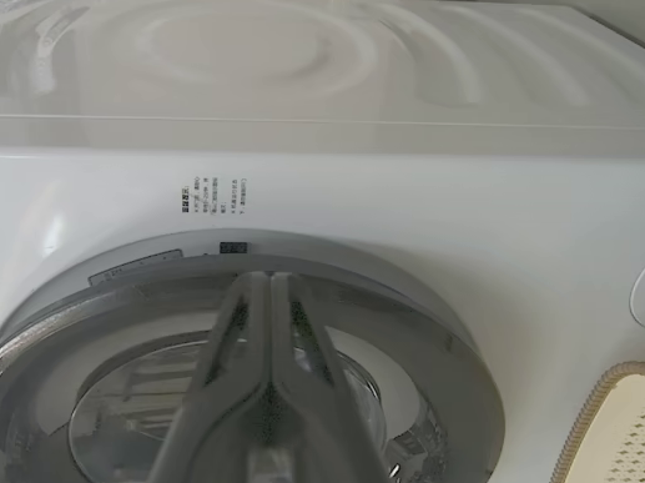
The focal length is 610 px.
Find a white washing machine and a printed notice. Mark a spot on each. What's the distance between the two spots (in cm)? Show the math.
White washing machine: pixel (21, 175), depth ≈ 39.9 cm
Printed notice: pixel (216, 194), depth ≈ 41.1 cm
Offset across the image ≈ 12.7 cm
Depth offset = 41.1 - 39.9 = 1.2 cm
Straight-line distance = √(offset across the image² + depth offset²) = √(12.7² + 1.2²) = 12.8 cm
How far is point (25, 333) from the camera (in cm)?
41.3
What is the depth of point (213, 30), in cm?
58.6
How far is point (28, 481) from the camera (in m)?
0.517
